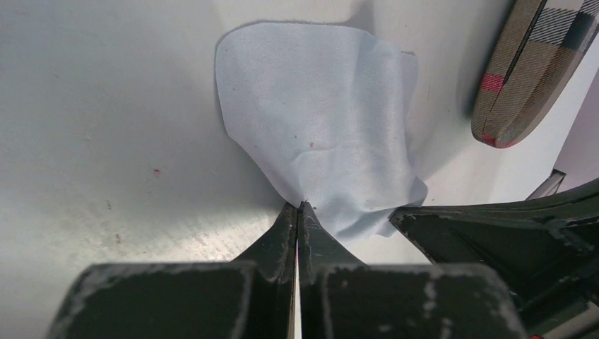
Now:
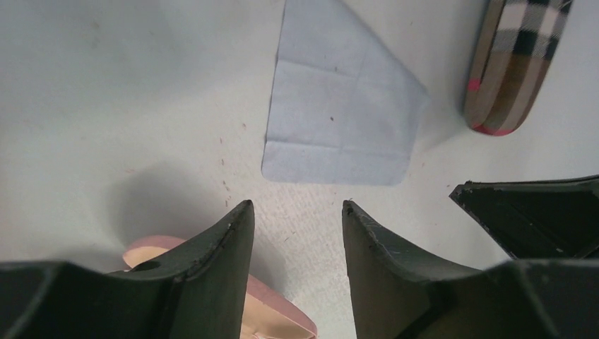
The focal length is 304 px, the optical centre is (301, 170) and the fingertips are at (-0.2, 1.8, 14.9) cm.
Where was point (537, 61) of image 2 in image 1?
[578, 57]
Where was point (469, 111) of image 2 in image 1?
[479, 117]
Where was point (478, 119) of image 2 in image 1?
[493, 129]
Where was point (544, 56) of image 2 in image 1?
[583, 51]
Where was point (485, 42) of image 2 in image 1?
[521, 24]
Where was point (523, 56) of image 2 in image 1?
[568, 51]
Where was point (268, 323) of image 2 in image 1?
out of view
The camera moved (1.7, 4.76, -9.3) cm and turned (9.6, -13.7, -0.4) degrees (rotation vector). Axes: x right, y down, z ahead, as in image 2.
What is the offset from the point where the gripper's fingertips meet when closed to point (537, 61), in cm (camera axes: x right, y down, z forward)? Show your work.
In image 1: (578, 57)
Lens distortion: small
Corrected for the turn = (578, 57) rotated by (-9.6, 13.7, 0.4) degrees = (729, 90)
Disparity in x = 729 - 537 = 192 px
Pixels from centre = 729 - 301 = 428 px
Depth = (focal length × move right - pixels from centre × move ahead) / disparity = (304 × 1.7 - 428 × (-9.3)) / 192 = (516.8 - (-3980.4)) / 192 = 4497.2 / 192 = 23.4 cm
Right of the camera ≈ 18.4 cm
Down from the camera ≈ -8.5 cm
Offset = (right, down, depth) - fingertips = (18.4, -8.5, 23.4) - (-0.2, 1.8, 14.9) = (18.6, -10.3, 8.5) cm
Between the fingers? no
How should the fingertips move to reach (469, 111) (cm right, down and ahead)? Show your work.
In image 1: (479, 117)
Lens distortion: small
Corrected for the turn = (479, 117) rotated by (-9.6, 13.7, 0.4) degrees = (591, 165)
Disparity in x = 591 - 469 = 122 px
Pixels from centre = 591 - 301 = 290 px
Depth = (focal length × move right - pixels from centre × move ahead) / disparity = (304 × 1.7 - 290 × (-9.3)) / 122 = (516.8 - (-2697)) / 122 = 3213.8 / 122 = 26.3 cm
Right of the camera = (x - centre x) × depth / focal length = (469 - 301) × 26.3 / 304 = 14.5 cm
Down from the camera = (y - centre y) × depth / focal length = (111 - 170) × 26.3 / 304 = -5.1 cm
Offset = (right, down, depth) - fingertips = (14.5, -5.1, 26.3) - (-0.2, 1.8, 14.9) = (14.7, -6.9, 11.4) cm
Between the fingers? no
